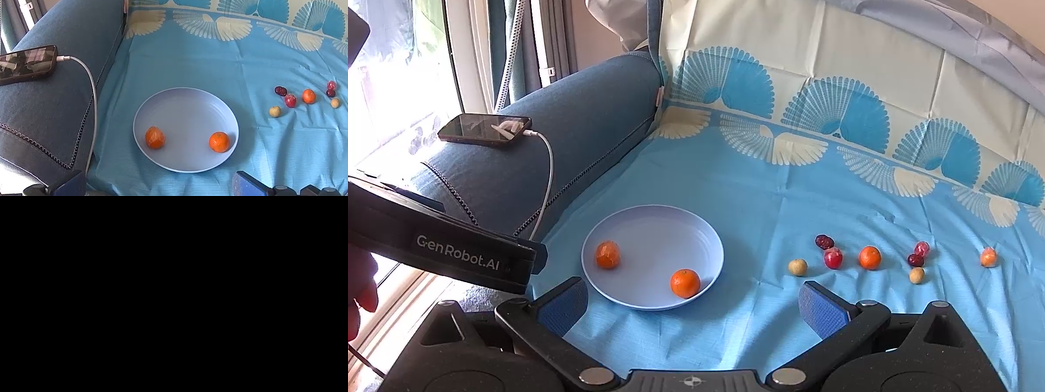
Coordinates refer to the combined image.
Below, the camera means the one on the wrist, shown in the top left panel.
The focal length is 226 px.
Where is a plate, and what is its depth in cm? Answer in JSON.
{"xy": [186, 97], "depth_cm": 48.3}
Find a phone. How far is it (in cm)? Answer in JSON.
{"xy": [16, 66], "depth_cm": 31.6}
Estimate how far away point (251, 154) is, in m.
0.40
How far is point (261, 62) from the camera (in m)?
0.58
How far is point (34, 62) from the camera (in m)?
0.33
